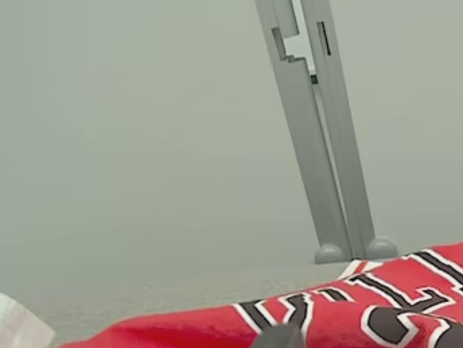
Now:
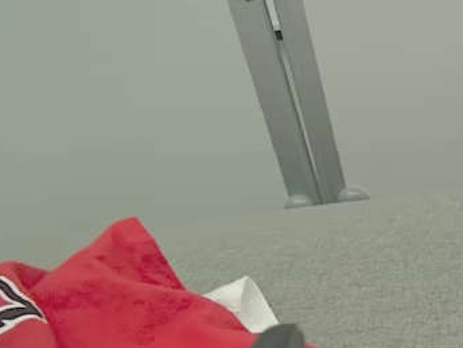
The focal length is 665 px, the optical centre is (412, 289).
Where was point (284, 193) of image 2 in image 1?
[315, 242]
